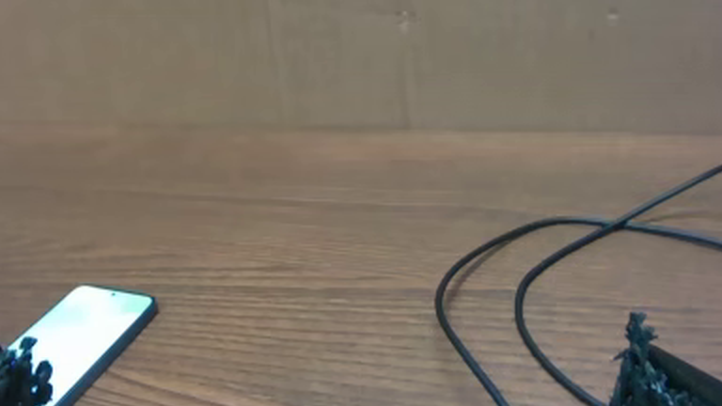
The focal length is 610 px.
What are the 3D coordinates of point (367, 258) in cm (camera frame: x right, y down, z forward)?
(0.4, 4.0, 45.6)

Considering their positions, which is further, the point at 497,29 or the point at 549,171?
the point at 497,29

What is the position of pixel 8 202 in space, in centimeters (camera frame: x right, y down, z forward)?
(-36.3, -0.1, 60.7)

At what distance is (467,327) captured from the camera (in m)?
0.383

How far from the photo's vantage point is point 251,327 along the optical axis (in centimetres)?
40.2

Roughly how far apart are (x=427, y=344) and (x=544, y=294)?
87 millimetres

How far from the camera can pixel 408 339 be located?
1.244 ft

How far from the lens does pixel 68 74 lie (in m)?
0.764

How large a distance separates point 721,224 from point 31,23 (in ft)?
2.560

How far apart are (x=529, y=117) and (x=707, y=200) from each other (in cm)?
18.8

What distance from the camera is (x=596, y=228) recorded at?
0.461m

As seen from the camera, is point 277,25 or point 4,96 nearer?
point 277,25

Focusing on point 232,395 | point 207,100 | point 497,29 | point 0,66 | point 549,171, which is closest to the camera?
point 232,395

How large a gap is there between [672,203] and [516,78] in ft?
0.636

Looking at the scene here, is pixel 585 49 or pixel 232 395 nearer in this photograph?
pixel 232 395

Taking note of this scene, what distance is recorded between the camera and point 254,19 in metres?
0.651

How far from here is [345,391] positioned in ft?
1.145

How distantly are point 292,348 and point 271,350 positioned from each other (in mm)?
13

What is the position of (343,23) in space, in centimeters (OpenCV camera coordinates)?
(-1.9, -18.8, 62.5)

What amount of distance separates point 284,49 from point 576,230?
0.364m

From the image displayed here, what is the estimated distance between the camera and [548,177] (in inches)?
20.98

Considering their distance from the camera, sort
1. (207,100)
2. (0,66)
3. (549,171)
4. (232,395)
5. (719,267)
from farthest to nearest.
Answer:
(0,66), (207,100), (549,171), (719,267), (232,395)

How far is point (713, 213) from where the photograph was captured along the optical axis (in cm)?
46.2
